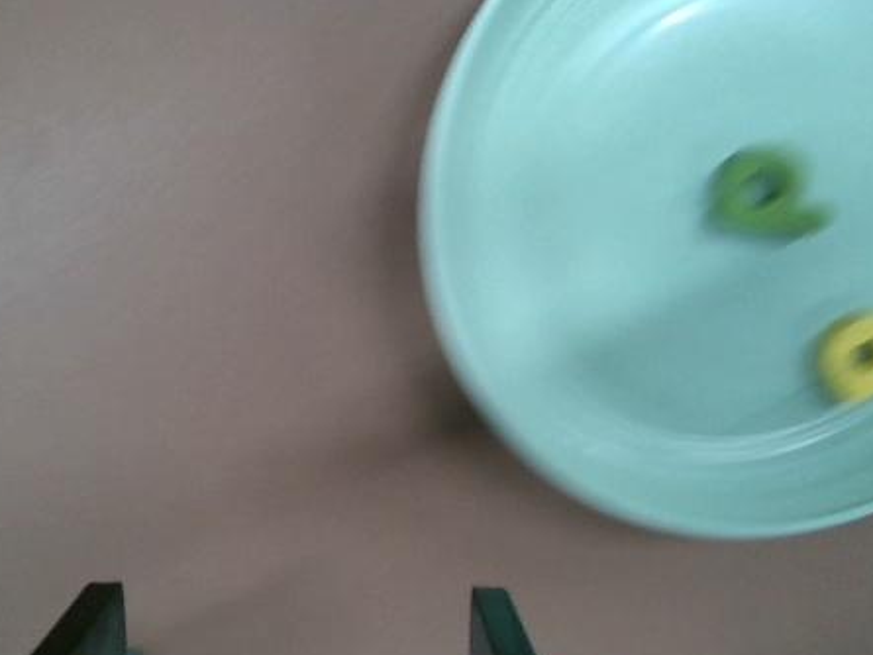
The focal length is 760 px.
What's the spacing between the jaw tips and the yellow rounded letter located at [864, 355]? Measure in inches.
7.7 in
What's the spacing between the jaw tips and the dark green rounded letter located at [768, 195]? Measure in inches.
7.2 in
